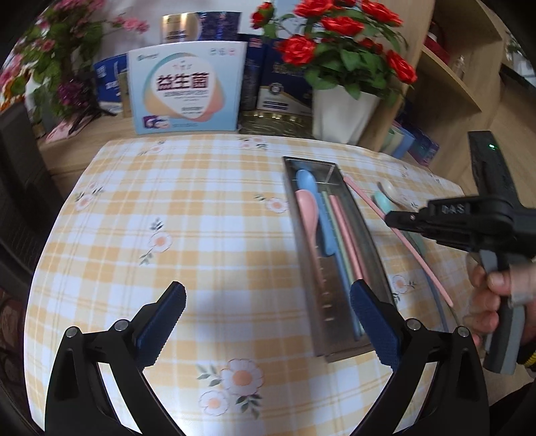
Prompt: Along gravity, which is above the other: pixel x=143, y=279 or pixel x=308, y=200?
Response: pixel x=308, y=200

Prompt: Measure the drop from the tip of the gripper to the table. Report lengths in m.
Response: 0.089

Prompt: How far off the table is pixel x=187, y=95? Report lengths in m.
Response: 0.072

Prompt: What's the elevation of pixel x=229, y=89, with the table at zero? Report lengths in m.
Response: 0.088

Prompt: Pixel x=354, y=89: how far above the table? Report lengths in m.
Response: 0.166

